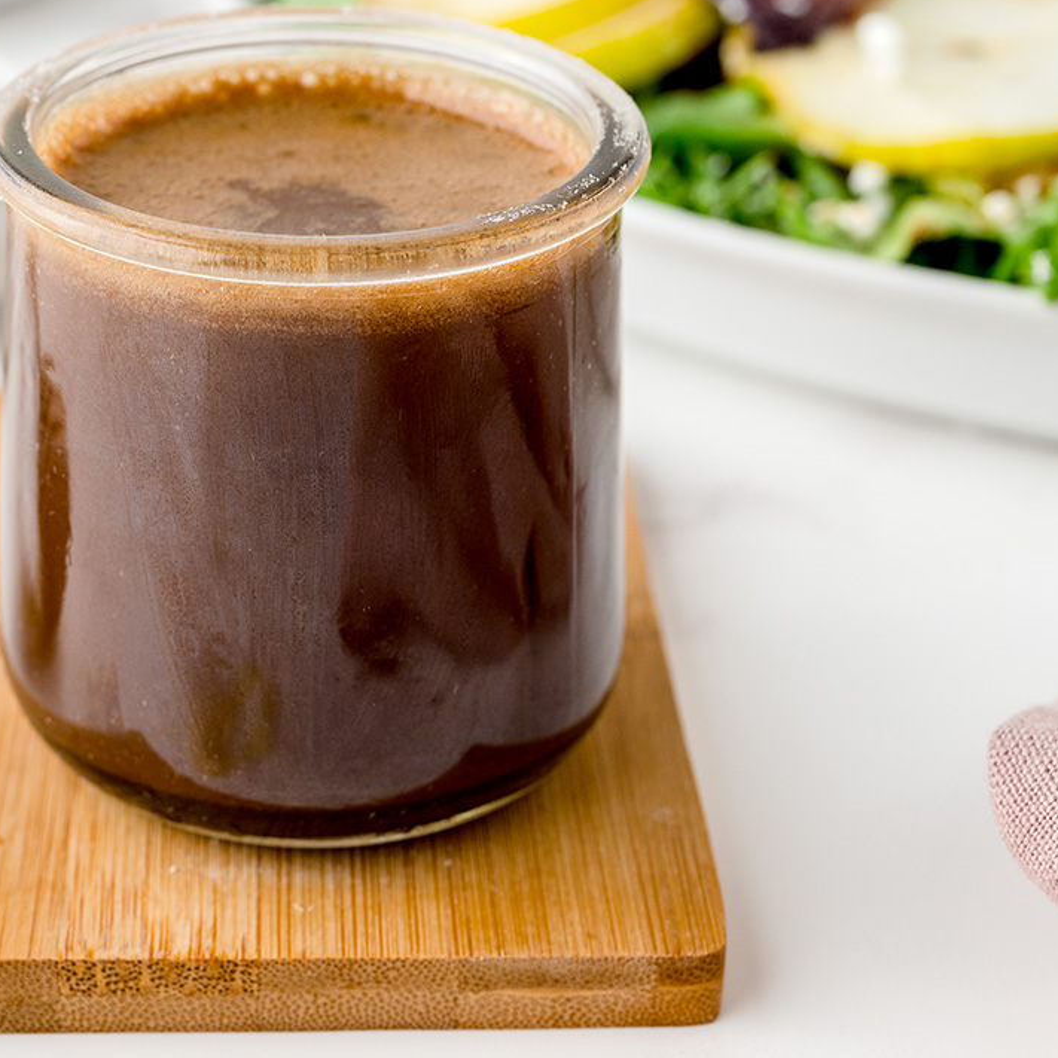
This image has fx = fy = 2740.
true distance the bamboo cutting board at 258,917 to the glass jar at 311,460 = 5.1cm
deeper object, the surface at 1055,841 vs the surface at 811,448 = the surface at 811,448
distance from camera to the bamboo cutting board at 258,917 = 29.6cm
the glass jar at 311,460 depth (from camera) = 28.3cm
the surface at 145,63 depth from viewpoint = 31.7cm
the surface at 811,448 / the surface at 1055,841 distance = 11.2cm
spatial distance the surface at 813,624 to the surface at 145,63 = 11.5cm
